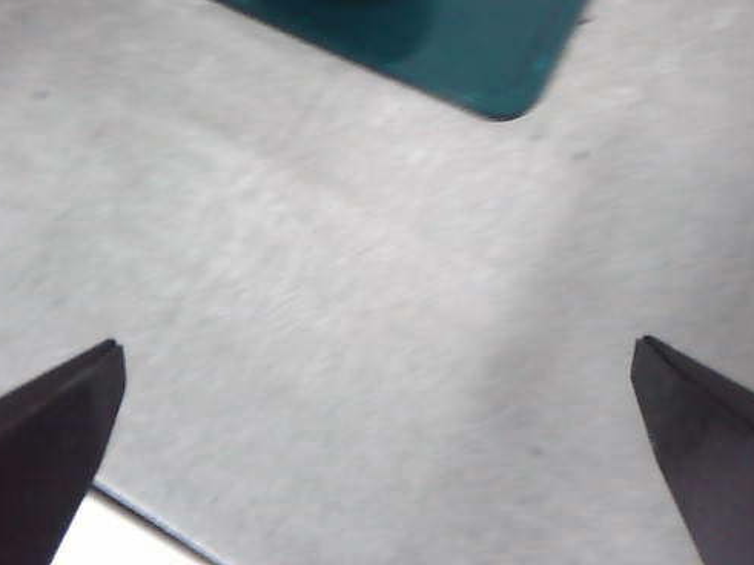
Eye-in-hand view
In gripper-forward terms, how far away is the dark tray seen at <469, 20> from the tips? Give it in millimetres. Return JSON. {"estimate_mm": 302}
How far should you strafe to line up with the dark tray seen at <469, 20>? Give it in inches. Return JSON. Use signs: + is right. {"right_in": 2.0}
